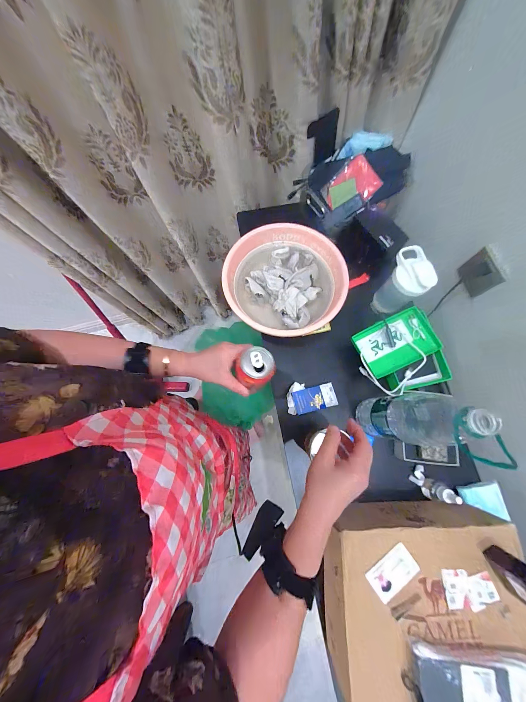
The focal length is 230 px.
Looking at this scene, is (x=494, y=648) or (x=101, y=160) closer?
(x=494, y=648)

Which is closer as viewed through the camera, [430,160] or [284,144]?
[430,160]

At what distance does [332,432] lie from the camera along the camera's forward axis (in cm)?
32.0

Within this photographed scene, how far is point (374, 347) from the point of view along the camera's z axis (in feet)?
1.763

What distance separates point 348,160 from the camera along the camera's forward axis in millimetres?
544

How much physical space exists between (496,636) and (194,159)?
1052 mm

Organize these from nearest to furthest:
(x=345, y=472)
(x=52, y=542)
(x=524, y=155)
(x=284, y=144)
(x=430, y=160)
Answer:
(x=52, y=542), (x=345, y=472), (x=524, y=155), (x=430, y=160), (x=284, y=144)

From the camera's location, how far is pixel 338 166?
0.553 metres

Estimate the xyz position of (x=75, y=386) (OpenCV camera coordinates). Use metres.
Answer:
(-0.168, 0.032, 0.212)

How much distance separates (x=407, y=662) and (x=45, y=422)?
0.580 m

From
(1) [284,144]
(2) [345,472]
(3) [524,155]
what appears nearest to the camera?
(2) [345,472]

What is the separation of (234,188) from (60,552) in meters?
0.737

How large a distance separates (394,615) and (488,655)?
12.4 cm

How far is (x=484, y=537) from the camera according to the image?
379 millimetres

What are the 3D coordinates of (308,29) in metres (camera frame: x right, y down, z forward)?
(0.066, -0.462, 0.338)

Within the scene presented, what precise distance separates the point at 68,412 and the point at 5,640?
0.129 m

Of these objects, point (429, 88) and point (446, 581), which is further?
point (429, 88)

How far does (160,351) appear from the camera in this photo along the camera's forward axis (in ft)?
1.255

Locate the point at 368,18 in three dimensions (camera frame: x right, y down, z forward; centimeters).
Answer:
(15.0, -47.4, 33.3)

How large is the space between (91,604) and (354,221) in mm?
708

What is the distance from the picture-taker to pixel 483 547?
1.241 ft

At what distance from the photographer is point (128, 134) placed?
1.406 ft

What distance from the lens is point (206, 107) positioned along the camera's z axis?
437mm
